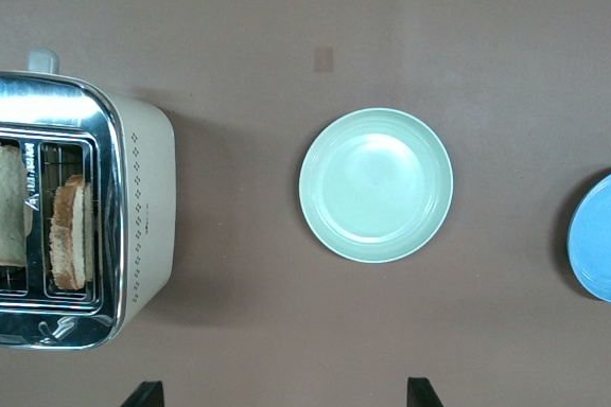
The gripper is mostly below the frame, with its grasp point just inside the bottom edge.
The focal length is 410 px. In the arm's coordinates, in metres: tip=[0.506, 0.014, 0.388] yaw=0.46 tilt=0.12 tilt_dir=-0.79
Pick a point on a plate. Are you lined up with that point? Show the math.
Plate: at (376, 180)
Going straight down, the gripper lands at: (294, 219)
Gap right in the picture ≈ 0.108 m
Gap up in the picture ≈ 0.050 m
Picture right, in the arm's axes = (cos(yaw), sin(yaw)) = (cos(0.46), sin(0.46)) = (0.896, 0.444)
Picture up, in the arm's axes = (-sin(yaw), cos(yaw)) = (-0.444, 0.896)
Move = gap right × picture right + gap up × picture up = 0.108 × (0.896, 0.444) + 0.050 × (-0.444, 0.896) = (0.075, 0.093) m
Target = tip + move = (0.506, 0.014) + (0.075, 0.093) = (0.581, 0.107) m
Length of the move = √(0.075² + 0.093²) = 0.119 m
Lined up (within 0.02 m)? 0.119 ≥ 0.02, so no
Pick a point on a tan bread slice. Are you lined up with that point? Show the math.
Tan bread slice: at (0, 224)
Going straight down, the gripper lands at: (294, 219)
Gap right in the picture ≈ -0.254 m
Gap up in the picture ≈ 0.034 m
Picture right, in the arm's axes = (cos(yaw), sin(yaw)) = (cos(0.46), sin(0.46)) = (0.896, 0.444)
Picture up, in the arm's axes = (-sin(yaw), cos(yaw)) = (-0.444, 0.896)
Move = gap right × picture right + gap up × picture up = -0.254 × (0.896, 0.444) + 0.034 × (-0.444, 0.896) = (-0.243, -0.082) m
Target = tip + move = (0.506, 0.014) + (-0.243, -0.082) = (0.263, -0.068) m
Length of the move = √((-0.243)² + (-0.082)²) = 0.256 m
Lined up (within 0.02 m)? 0.256 ≥ 0.02, so no
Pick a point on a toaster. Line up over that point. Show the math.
Toaster: at (69, 127)
Going straight down, the gripper lands at: (294, 219)
Gap right in the picture ≈ -0.186 m
Gap up in the picture ≈ 0.115 m
Picture right, in the arm's axes = (cos(yaw), sin(yaw)) = (cos(0.46), sin(0.46)) = (0.896, 0.444)
Picture up, in the arm's axes = (-sin(yaw), cos(yaw)) = (-0.444, 0.896)
Move = gap right × picture right + gap up × picture up = -0.186 × (0.896, 0.444) + 0.115 × (-0.444, 0.896) = (-0.218, 0.020) m
Target = tip + move = (0.506, 0.014) + (-0.218, 0.020) = (0.288, 0.034) m
Length of the move = √((-0.218)² + 0.020²) = 0.219 m
Lined up before the move (within 0.02 m)? 0.219 ≥ 0.02, so no
